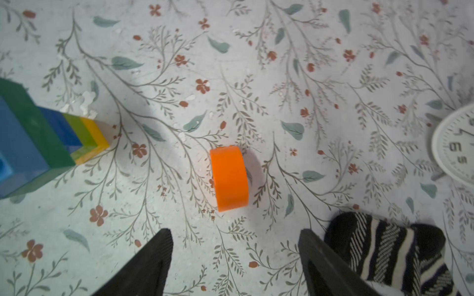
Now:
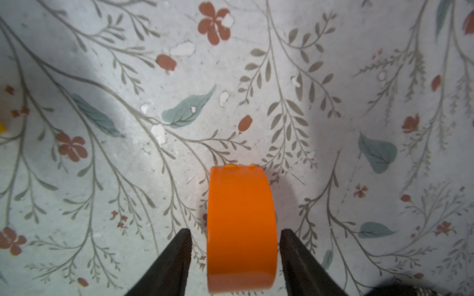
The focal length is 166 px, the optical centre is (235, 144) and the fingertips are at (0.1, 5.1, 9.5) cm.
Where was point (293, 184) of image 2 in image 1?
[255, 153]
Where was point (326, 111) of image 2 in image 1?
[260, 113]
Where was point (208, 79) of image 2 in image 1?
[203, 107]
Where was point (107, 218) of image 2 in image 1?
[155, 191]
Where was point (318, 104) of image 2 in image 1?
[255, 110]
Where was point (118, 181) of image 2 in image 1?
[162, 165]
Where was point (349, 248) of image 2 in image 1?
[301, 191]
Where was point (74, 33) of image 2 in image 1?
[145, 98]
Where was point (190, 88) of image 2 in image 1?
[195, 113]
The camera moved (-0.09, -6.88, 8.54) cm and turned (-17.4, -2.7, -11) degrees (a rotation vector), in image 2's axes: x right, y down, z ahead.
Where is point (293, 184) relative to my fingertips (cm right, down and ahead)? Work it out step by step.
In image 1: (255, 153)
Lens distortion: small
Without the rotation = (255, 153) rotated by (17.4, 2.7, 11) degrees = (266, 107)
Shift in y = 107 - 184 = -77 px
Pixels from centre = 107 - 144 = -37 px
Depth = (focal length * move down - pixels from centre * move ahead) / shift = (166 * (-6.88) - (-37) * 8.54) / (-77) = (-1142.08 - (-315.98)) / (-77) = -826.1 / (-77) = 10.7 cm
Right of the camera ≈ 3.8 cm
Down from the camera ≈ 2.4 cm
Offset = (right, down, depth) - fingertips = (3.8, 2.4, 10.7) - (0.1, 5.1, 9.5) = (3.7, -2.7, 1.2) cm
Between the fingers? no
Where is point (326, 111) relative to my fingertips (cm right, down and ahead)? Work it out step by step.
In image 1: (260, 113)
Lens distortion: small
Without the rotation = (260, 113) rotated by (17.4, 2.7, 11) degrees = (283, 63)
Shift in y = 63 - 111 = -48 px
Pixels from centre = 63 - 144 = -81 px
Depth = (focal length * move down - pixels from centre * move ahead) / shift = (166 * (-6.88) - (-81) * 8.54) / (-48) = (-1142.08 - (-691.74)) / (-48) = -450.34 / (-48) = 9.4 cm
Right of the camera = (x - centre x) * depth / focal length = (326 - 235) * 9.4 / 166 = 5.2 cm
Down from the camera = (y - centre y) * depth / focal length = (111 - 144) * 9.4 / 166 = -1.9 cm
Offset = (right, down, depth) - fingertips = (5.2, -1.9, 9.4) - (0.1, 5.1, 9.5) = (5.1, -7.0, -0.1) cm
Between the fingers? no
